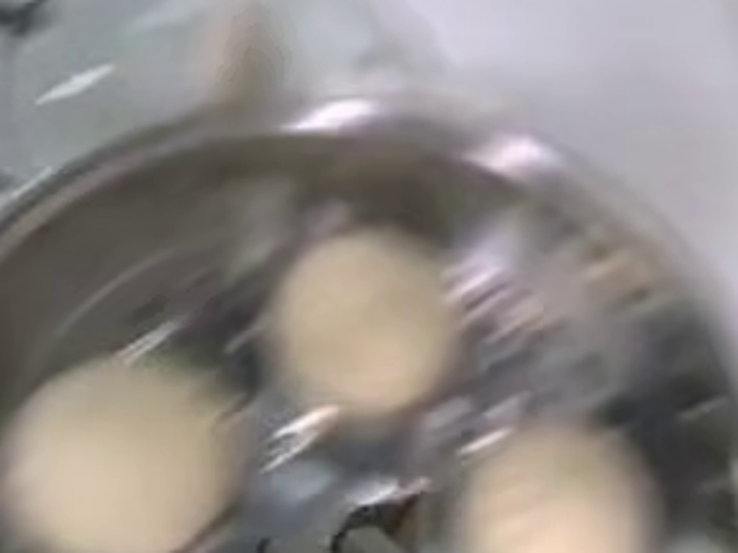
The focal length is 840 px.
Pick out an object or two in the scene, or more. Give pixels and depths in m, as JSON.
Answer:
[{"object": "baozi", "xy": [549, 500], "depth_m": 0.296}]

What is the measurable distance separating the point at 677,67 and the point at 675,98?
34 millimetres

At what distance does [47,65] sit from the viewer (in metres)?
0.622

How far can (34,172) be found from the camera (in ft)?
1.915

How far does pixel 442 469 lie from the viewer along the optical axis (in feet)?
1.133

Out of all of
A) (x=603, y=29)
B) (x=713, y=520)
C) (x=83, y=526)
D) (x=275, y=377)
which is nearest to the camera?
(x=713, y=520)

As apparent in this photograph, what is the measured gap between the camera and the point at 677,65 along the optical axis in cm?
67.1

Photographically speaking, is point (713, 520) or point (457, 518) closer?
point (713, 520)

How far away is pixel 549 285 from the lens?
0.367 meters

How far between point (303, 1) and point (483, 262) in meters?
0.358

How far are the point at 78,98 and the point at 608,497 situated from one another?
1.518 feet

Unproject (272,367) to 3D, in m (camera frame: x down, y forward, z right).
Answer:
(0.038, 0.366, -0.038)

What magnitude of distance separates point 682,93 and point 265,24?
0.327m

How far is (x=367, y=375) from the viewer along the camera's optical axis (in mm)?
340

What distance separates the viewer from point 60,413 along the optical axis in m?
0.325

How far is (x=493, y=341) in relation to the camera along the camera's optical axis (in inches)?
14.67

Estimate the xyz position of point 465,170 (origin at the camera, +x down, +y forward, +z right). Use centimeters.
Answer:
(-4.5, 35.4, 4.1)

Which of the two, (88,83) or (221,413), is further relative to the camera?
(88,83)
